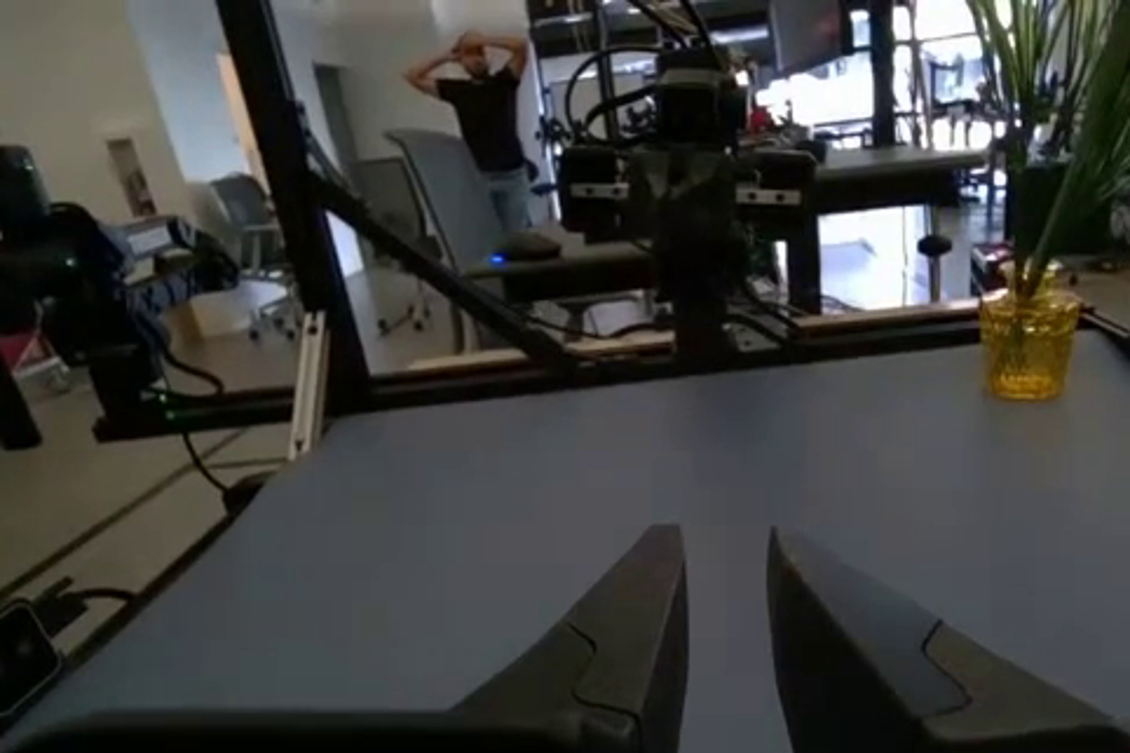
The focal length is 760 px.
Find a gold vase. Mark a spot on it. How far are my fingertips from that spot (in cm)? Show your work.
Where the fingertips would meet: pixel (732, 556), depth ≈ 10.9 cm
Gold vase: pixel (1030, 327), depth ≈ 58.4 cm
Ahead = object depth − fingertip depth = 58.4 − 10.9 = 47.5 cm
Right of the fingertips ≈ 27.6 cm
Down from the fingertips ≈ -9.5 cm
Distance = √(ahead² + right² + down²) = √(47.5² + 27.6² + (-9.5)²) = 55.8 cm
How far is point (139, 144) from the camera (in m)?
4.550
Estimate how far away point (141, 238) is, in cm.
81.7
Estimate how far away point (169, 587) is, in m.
0.482
